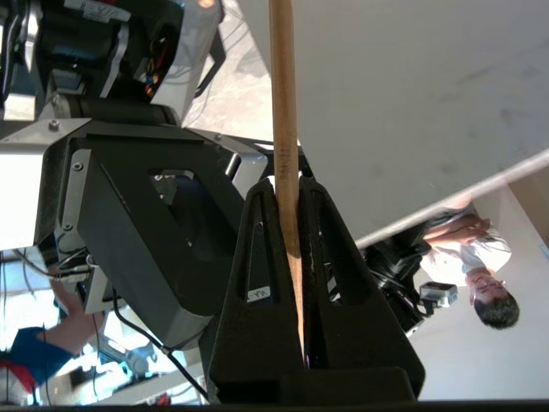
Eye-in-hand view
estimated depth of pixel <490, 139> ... 143mm
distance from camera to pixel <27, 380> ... 1188mm
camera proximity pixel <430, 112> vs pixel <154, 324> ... pixel <430, 112>
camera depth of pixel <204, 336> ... 313mm
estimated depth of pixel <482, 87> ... 147mm
